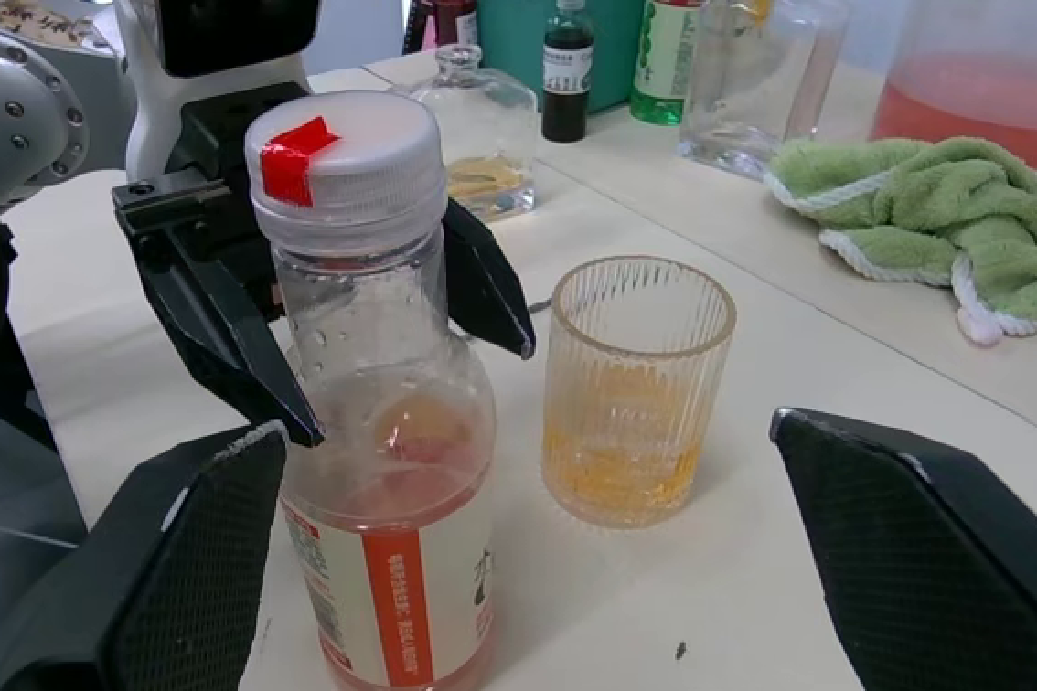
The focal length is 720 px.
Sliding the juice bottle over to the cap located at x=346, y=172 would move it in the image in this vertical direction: up.
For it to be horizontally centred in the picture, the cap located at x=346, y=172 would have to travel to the right.
